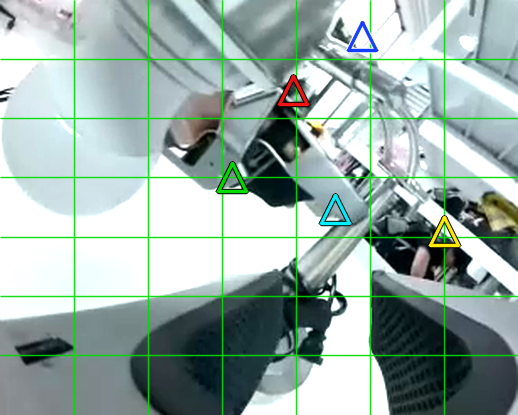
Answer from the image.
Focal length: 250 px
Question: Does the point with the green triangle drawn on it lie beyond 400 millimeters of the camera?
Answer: Nope

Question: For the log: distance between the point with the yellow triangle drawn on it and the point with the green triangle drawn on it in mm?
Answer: 641

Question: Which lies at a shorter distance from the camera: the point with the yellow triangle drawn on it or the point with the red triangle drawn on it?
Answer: point with the red triangle drawn on it

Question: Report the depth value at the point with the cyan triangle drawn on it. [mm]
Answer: 199

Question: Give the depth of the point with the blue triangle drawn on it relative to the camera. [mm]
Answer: 4555

